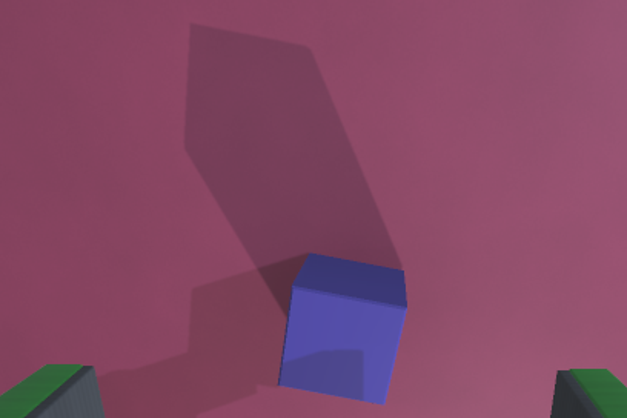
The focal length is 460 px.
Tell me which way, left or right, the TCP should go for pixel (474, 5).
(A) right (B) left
A
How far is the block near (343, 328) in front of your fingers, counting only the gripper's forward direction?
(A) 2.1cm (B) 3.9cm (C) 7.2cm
B
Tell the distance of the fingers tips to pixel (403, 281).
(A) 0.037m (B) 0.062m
B
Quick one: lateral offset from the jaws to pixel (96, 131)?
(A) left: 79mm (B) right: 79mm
A
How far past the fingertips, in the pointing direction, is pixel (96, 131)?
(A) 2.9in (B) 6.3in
A
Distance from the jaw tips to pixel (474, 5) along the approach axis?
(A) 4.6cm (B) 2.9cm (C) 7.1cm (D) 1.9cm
C
